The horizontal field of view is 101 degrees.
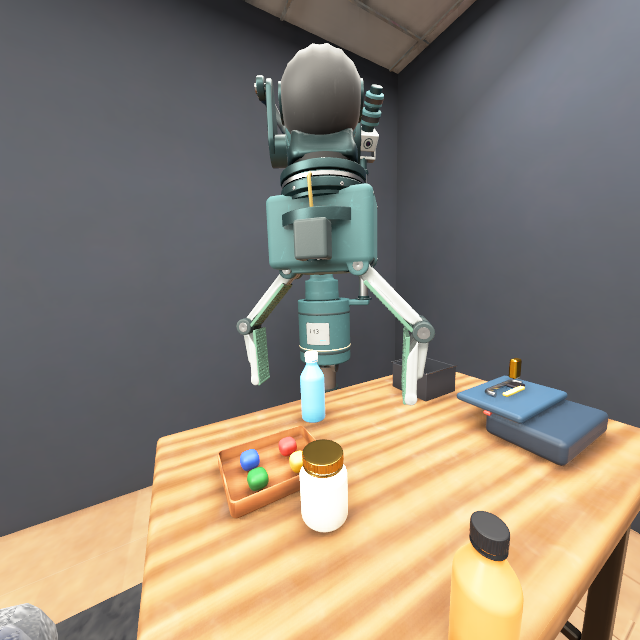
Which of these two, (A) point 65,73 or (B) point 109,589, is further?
(A) point 65,73

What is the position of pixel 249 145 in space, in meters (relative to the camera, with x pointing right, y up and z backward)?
(-0.421, 1.042, -1.565)

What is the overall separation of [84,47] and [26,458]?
1917 mm

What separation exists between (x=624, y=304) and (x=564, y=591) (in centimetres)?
137.6

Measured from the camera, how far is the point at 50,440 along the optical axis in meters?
1.281

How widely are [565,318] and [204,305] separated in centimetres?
191.5

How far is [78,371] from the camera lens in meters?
1.302

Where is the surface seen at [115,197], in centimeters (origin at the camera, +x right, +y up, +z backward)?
(-100.9, 60.5, -129.4)

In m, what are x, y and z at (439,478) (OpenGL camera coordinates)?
(0.208, -0.275, -0.455)

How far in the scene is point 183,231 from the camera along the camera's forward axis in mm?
1451

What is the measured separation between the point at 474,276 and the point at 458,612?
1.763 metres

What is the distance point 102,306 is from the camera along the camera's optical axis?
1.318 m

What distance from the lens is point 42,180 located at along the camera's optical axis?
45.89 inches

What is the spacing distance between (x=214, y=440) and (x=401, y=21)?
2452 mm

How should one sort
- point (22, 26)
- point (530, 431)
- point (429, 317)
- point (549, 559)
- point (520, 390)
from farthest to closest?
point (429, 317), point (22, 26), point (520, 390), point (530, 431), point (549, 559)

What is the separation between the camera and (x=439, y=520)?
0.377 m

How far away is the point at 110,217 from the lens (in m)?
1.293

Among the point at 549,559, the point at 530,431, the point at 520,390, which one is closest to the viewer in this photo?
the point at 549,559

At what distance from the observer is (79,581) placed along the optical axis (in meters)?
1.037

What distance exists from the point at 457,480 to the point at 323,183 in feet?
1.667

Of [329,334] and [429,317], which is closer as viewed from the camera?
[329,334]

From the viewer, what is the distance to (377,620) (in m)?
0.269

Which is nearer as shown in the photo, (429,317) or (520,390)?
(520,390)
